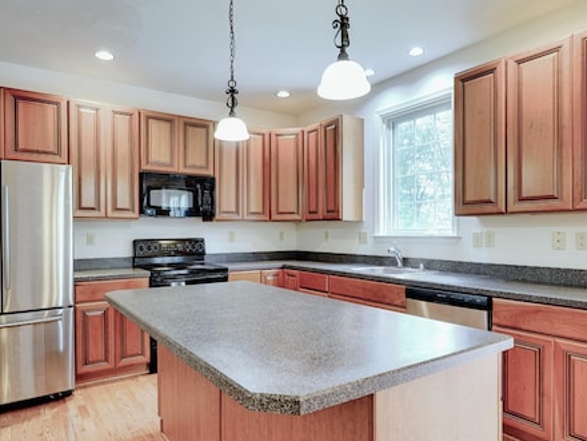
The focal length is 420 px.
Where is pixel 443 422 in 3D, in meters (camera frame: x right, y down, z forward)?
(0.44, 0.60, 1.21)

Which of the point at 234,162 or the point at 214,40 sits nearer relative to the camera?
the point at 214,40

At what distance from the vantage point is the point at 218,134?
2331 millimetres

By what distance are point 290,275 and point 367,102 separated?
1.86 metres

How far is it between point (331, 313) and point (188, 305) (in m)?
0.64

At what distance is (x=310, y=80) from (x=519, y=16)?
1.77 meters

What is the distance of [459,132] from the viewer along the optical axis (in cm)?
290

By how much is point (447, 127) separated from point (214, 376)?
3.03 meters

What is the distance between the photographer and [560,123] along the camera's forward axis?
92.6 inches

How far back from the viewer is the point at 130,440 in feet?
7.89

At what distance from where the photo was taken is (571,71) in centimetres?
230

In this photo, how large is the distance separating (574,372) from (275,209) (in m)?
3.03

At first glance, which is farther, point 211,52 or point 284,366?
point 211,52

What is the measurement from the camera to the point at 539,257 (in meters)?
2.70

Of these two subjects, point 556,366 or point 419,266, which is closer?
point 556,366

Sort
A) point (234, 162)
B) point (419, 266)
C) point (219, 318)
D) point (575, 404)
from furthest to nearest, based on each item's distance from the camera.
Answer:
1. point (234, 162)
2. point (419, 266)
3. point (575, 404)
4. point (219, 318)

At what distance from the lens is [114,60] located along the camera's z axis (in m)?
3.41

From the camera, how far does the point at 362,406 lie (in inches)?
41.9

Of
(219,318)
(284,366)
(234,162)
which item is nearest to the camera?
(284,366)

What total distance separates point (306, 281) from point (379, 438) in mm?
2898

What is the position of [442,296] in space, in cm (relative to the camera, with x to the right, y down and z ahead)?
(94, 48, 262)

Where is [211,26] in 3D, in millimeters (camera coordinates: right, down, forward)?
(-554, -1305, 2860)

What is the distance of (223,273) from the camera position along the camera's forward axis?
3.81m
